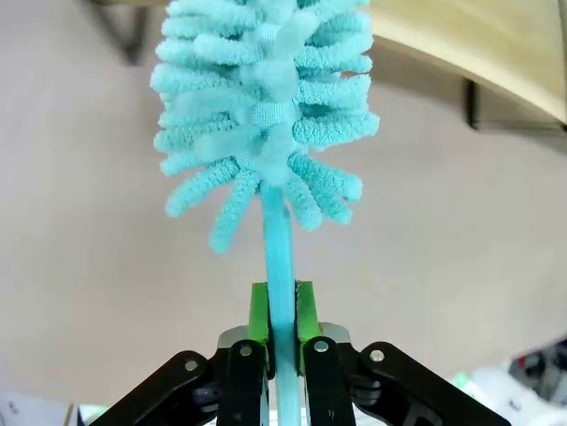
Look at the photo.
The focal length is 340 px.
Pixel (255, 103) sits 4.2 in from the camera.
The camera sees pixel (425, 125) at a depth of 15.2 in.
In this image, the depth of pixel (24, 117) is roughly 10.2 in.
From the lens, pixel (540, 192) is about 18.9 in away.
